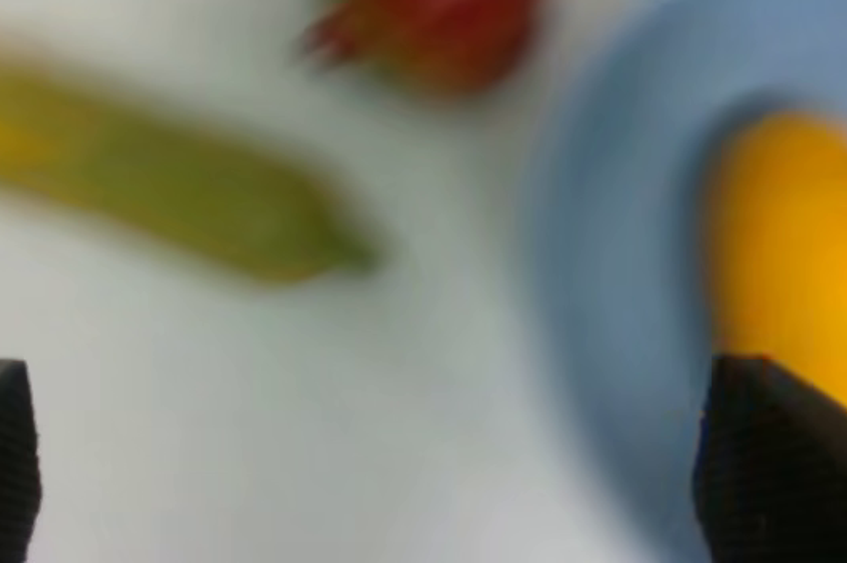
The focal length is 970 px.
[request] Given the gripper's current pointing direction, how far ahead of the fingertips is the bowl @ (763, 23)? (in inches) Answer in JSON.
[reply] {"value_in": 6.0}
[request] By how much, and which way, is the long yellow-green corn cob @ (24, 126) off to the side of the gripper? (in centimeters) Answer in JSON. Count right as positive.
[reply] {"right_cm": -9.8}
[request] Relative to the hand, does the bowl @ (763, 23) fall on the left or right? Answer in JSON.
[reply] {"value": "right"}
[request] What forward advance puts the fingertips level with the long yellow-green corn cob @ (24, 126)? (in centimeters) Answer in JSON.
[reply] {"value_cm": 18.4}
